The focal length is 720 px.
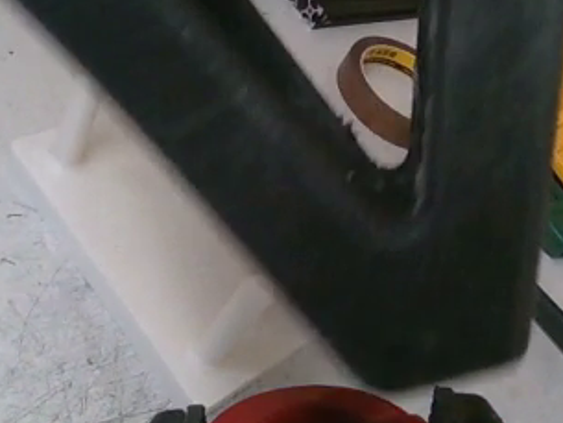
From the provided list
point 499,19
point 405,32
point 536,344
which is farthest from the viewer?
point 405,32

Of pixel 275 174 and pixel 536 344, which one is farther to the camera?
pixel 536 344

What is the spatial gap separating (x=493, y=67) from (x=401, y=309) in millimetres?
24

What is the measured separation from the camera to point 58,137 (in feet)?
1.14

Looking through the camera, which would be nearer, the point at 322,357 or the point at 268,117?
the point at 268,117

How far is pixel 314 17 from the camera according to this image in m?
0.54

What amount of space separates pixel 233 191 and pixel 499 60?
27mm

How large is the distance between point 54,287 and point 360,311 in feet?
0.90

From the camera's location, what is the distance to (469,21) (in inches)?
2.41

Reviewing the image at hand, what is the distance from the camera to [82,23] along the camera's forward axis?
6.4 cm

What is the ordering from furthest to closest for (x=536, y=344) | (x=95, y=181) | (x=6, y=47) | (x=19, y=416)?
(x=536, y=344) → (x=6, y=47) → (x=95, y=181) → (x=19, y=416)

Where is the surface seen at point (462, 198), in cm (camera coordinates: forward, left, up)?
(6.6, -1.7, 0.1)

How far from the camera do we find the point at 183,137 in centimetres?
6.6

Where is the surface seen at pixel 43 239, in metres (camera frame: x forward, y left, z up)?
(0.333, 0.109, -0.013)

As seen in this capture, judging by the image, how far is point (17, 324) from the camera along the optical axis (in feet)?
1.00

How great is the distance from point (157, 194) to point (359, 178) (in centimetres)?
30.4

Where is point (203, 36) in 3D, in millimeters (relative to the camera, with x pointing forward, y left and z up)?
(64, 7, 16)

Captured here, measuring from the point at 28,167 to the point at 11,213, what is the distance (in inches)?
0.96

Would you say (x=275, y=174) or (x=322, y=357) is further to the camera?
(x=322, y=357)

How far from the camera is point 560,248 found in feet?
1.61

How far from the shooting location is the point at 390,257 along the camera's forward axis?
0.222ft

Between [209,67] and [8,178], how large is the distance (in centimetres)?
30.5

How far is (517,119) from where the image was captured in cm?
6.3
